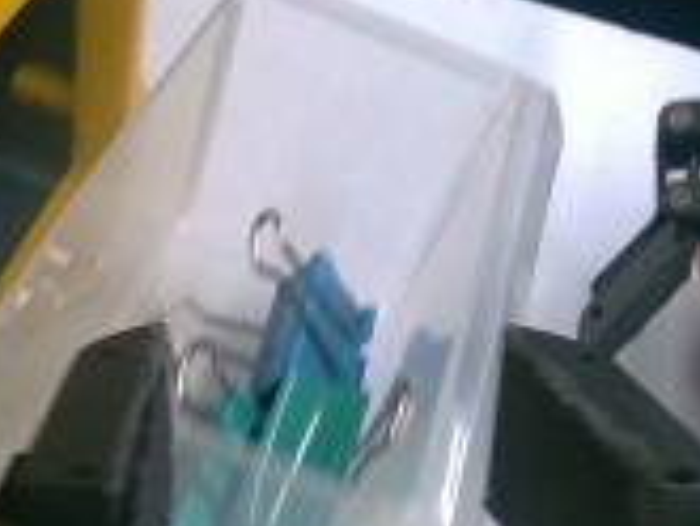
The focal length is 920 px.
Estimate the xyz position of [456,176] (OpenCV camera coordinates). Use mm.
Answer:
(25, -21, 228)

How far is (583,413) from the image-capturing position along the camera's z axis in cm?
8.8

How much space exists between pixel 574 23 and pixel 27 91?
0.257 meters

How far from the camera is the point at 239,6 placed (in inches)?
8.17

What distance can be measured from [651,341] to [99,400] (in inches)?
10.04

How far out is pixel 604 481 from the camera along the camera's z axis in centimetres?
8.1

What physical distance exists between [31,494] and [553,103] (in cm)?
16.1

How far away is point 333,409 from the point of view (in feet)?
0.675

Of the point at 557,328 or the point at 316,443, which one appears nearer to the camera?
the point at 316,443

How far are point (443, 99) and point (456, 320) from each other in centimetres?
6.9

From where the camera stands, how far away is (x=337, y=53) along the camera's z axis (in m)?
0.213

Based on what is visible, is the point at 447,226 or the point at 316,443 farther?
the point at 447,226

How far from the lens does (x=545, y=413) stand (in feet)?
0.307

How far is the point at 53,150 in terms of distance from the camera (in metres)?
0.253

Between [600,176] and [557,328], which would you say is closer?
[557,328]

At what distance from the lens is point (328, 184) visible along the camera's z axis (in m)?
0.241

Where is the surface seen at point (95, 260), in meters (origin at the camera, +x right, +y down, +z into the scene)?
(-0.050, 0.000, 0.178)

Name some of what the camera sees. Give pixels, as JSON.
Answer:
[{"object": "clear drawer", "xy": [354, 239]}]
